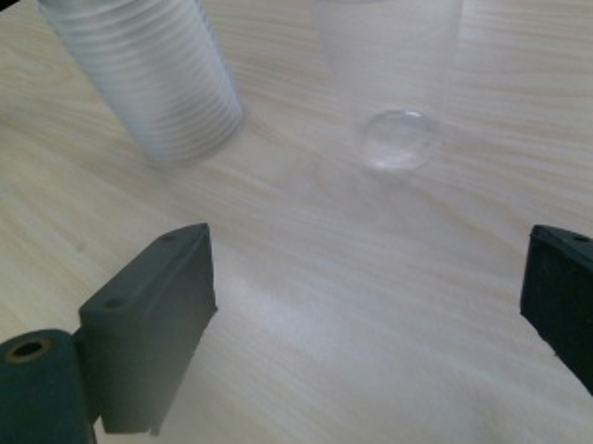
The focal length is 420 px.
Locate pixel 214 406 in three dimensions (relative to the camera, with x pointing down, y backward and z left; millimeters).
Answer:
(70, -159, 31)

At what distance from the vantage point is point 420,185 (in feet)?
0.646

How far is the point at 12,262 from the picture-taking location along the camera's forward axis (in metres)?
0.237

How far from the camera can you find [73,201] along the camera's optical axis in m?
0.256

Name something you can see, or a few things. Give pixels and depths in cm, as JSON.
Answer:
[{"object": "single cup", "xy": [395, 79], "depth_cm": 16.6}]

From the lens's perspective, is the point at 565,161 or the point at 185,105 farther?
the point at 185,105

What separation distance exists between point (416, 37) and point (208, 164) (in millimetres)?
139

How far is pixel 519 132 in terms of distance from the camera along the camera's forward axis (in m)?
0.202

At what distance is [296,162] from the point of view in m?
0.228

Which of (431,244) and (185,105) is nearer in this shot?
(431,244)

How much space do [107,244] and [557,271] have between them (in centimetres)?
21.1

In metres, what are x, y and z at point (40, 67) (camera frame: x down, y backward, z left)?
(-0.137, -0.383, 0.224)

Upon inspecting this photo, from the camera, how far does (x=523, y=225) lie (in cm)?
17.0

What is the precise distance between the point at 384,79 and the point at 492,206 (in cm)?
7.5

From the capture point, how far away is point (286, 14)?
335mm

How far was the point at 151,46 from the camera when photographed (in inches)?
7.79

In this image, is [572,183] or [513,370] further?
[572,183]

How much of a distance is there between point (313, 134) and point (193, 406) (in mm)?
152
